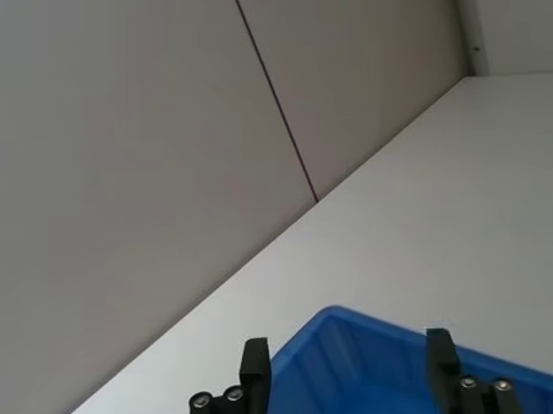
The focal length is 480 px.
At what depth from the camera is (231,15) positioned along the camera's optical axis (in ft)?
1.809

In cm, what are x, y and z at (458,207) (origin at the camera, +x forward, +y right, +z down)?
(53.7, 20.8, 0.0)

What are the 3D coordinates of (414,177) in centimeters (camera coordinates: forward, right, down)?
(62.4, 18.2, -3.9)

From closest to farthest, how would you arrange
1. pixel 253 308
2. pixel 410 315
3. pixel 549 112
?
pixel 410 315 < pixel 253 308 < pixel 549 112

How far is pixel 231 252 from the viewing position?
596 millimetres

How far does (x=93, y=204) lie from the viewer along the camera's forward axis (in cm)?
48.4

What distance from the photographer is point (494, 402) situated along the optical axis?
146mm

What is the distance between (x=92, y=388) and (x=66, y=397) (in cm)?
2.4

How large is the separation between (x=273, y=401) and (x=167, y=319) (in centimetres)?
25.4

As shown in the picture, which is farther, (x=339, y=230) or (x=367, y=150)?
(x=367, y=150)

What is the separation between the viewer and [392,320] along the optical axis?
42.7cm

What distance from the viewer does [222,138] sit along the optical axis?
22.30 inches

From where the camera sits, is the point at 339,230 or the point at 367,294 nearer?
the point at 367,294

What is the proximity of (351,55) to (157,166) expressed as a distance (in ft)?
1.085

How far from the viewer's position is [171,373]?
1.586 ft

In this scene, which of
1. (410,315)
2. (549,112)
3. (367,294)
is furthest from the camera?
(549,112)

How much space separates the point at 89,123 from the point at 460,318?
0.382m

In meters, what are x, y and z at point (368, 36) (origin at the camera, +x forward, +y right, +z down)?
(0.693, 0.136, -0.253)

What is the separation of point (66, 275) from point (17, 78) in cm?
18.3

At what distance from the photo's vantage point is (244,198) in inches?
23.47

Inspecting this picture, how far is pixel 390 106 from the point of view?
2.455 feet

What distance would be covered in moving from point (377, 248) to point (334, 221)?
0.092 metres

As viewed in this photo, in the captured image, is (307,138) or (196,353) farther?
(307,138)
